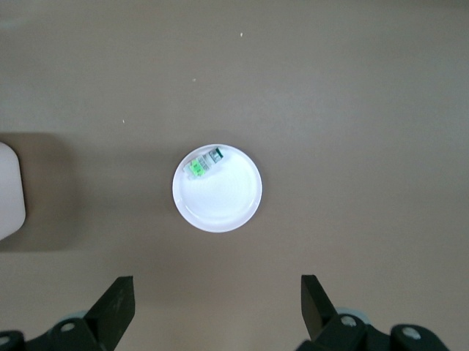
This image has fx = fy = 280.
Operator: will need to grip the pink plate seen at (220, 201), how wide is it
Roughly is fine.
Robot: 19 cm.
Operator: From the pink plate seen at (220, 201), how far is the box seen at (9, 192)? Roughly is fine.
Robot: 41 cm.
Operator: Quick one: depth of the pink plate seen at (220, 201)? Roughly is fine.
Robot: 61 cm.
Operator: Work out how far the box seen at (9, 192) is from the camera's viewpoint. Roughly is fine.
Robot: 54 cm.
